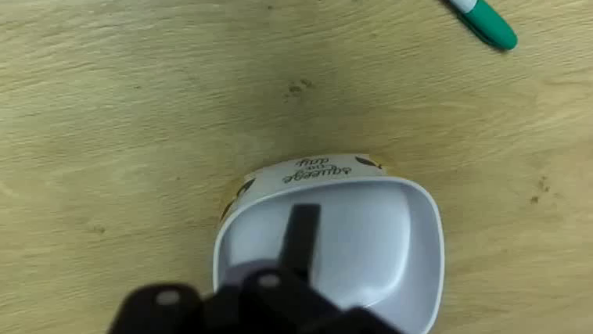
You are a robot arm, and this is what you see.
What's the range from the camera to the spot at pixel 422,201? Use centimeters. 42.9
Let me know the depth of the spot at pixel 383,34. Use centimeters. 42.3
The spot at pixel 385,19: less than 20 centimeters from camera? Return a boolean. false
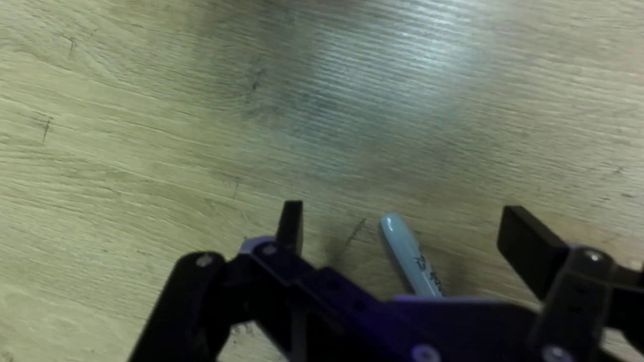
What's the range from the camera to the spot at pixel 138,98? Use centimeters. 25.7
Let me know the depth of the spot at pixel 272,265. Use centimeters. 10.7
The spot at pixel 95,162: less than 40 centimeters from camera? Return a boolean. true
